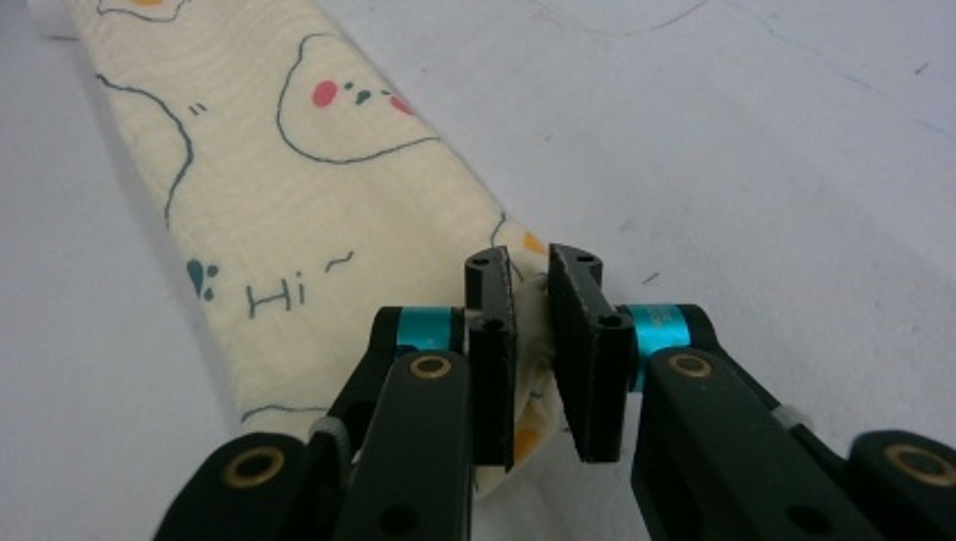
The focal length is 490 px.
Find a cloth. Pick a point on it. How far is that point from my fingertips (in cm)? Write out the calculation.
Where the fingertips would meet: at (516, 298), depth ≈ 11.2 cm
Cloth: at (328, 210), depth ≈ 12.3 cm
Forward = object depth − fingertip depth = 12.3 − 11.2 = 1.1 cm
Right of the fingertips ≈ -4.6 cm
Down from the fingertips ≈ -2.1 cm
Distance = √(forward² + right² + down²) = √(1.1² + (-4.6)² + (-2.1)²) = 5.2 cm
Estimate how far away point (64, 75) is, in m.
0.198
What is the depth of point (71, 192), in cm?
16.9
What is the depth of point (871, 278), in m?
0.106
